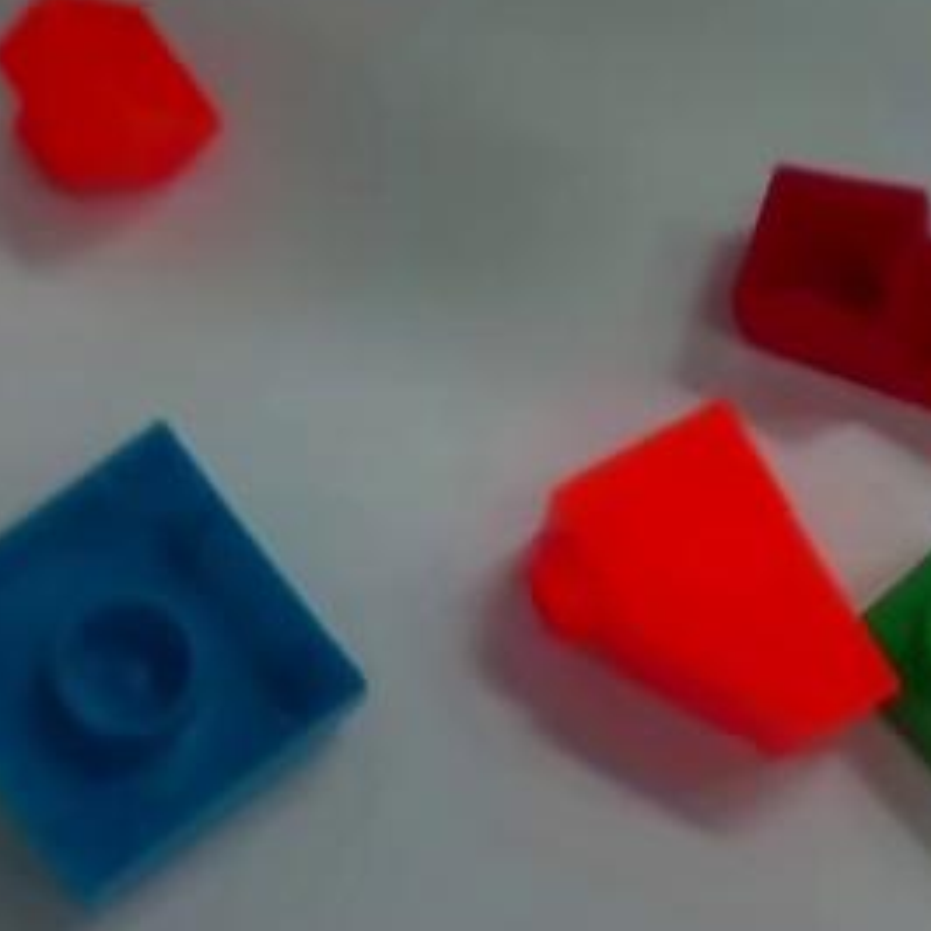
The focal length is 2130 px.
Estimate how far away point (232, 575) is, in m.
0.199
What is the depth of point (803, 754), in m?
0.210
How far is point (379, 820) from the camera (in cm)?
20.6
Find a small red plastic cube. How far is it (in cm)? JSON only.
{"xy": [117, 113], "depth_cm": 20.6}
